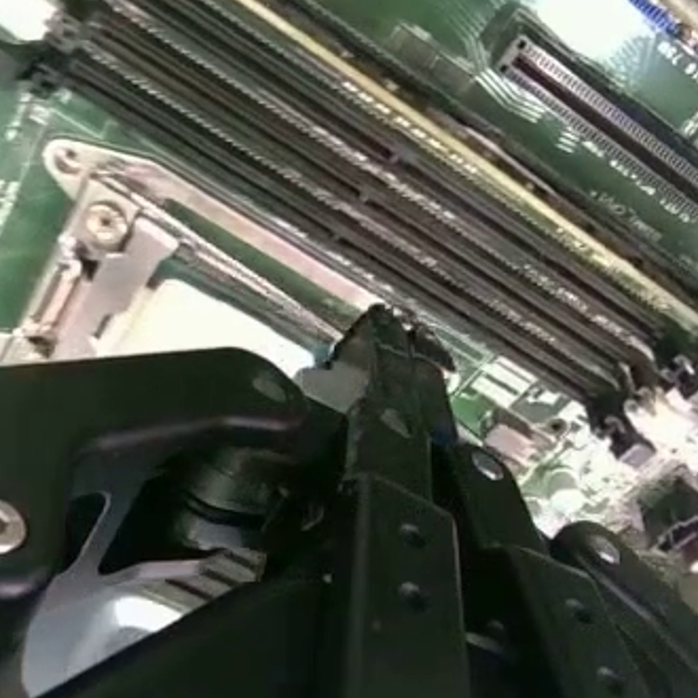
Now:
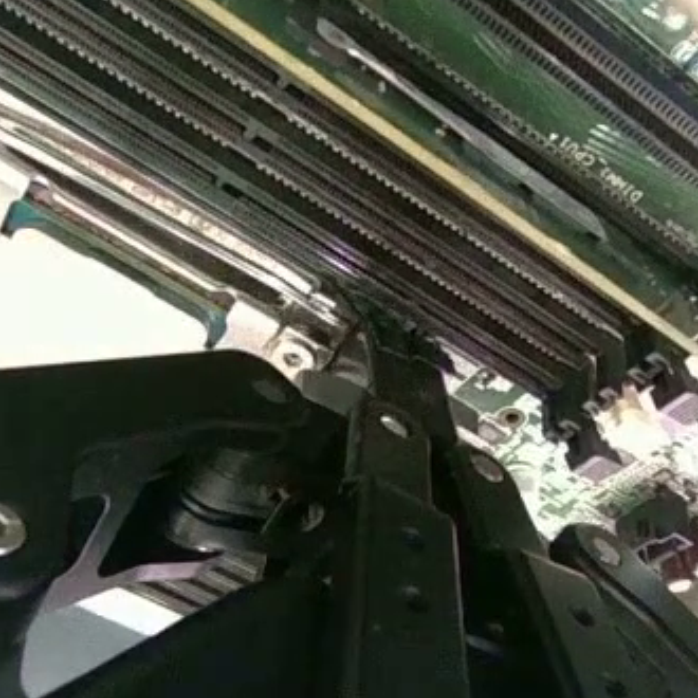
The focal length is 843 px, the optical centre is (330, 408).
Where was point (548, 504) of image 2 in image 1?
[585, 503]
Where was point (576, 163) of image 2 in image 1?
[611, 214]
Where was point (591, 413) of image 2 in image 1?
[628, 412]
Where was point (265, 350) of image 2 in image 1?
hidden
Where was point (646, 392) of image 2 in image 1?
[673, 390]
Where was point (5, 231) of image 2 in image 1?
[150, 285]
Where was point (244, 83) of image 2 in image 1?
[361, 158]
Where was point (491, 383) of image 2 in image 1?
[541, 397]
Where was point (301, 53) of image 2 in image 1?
[444, 130]
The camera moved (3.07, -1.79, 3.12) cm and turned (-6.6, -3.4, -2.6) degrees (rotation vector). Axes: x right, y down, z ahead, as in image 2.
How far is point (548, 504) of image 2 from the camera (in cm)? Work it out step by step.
Same point in image 1: (585, 503)
Lens distortion: small
With the camera's turn undone = (585, 503) rotated by (6.6, 3.4, 2.6) degrees = (636, 419)
Parallax in x = 636 − 548 = 88 px
Pixels from centre = 636 − 330 = 306 px
Depth = (focal length × move right − pixels from centre × move ahead) / parallax = (843 × 3.07 − 306 × 3.12) / 88 = (2588.01 − 954.72) / 88 = 1633.29 / 88 = 18.6 cm
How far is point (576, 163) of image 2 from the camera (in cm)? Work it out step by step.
Same point in image 1: (611, 214)
Lens distortion: small
With the camera's turn undone = (611, 214) rotated by (6.6, 3.4, 2.6) degrees = (690, 118)
Parallax in x = 690 − 576 = 114 px
Pixels from centre = 690 − 330 = 360 px
Depth = (focal length × move right − pixels from centre × move ahead) / parallax = (843 × 3.07 − 360 × 3.12) / 114 = (2588.01 − 1123.2) / 114 = 1464.81 / 114 = 12.8 cm
